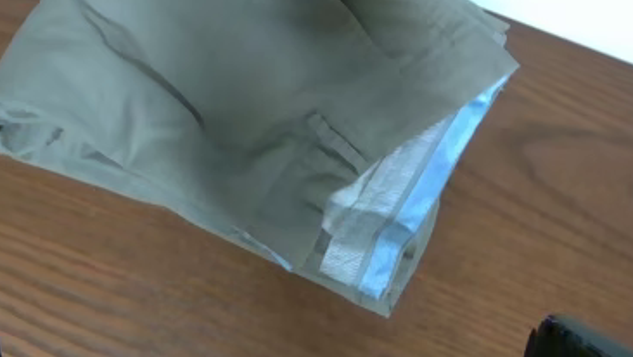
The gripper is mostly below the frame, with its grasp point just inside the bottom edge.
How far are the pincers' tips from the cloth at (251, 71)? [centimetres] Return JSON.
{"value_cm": 27.1}
